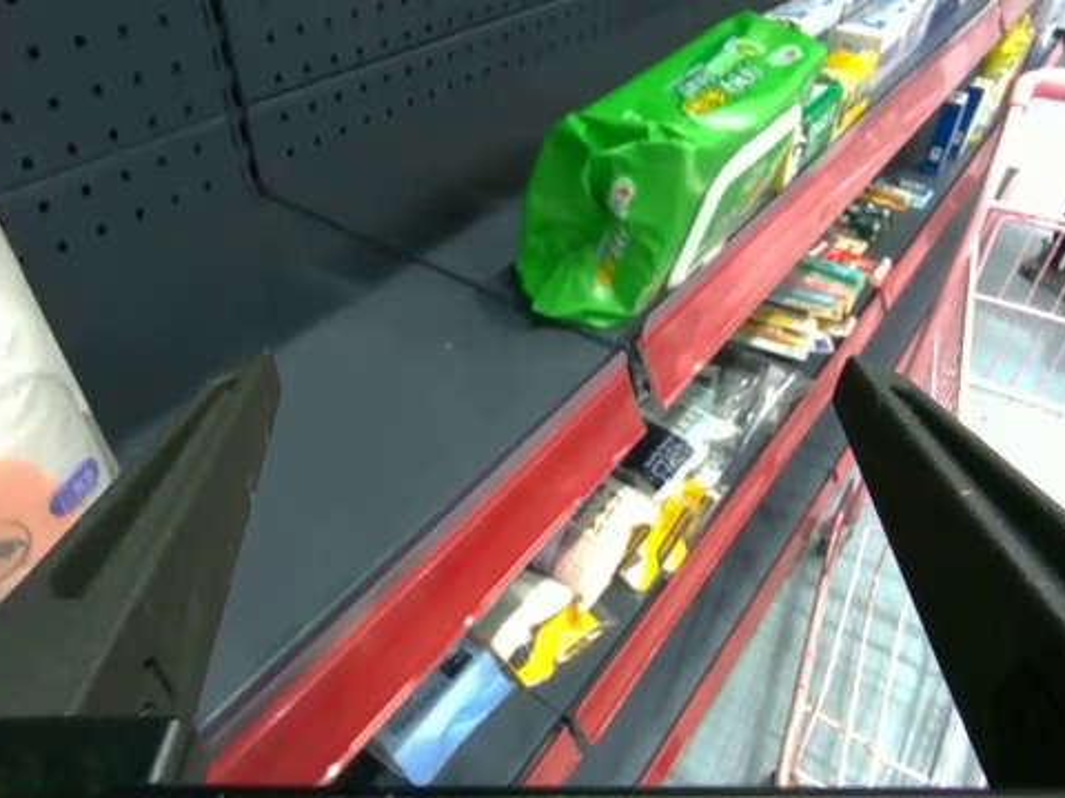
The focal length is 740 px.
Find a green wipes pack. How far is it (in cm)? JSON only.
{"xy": [657, 162], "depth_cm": 30.1}
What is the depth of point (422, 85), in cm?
59.4
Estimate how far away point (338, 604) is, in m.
0.259
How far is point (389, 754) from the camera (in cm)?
58.6
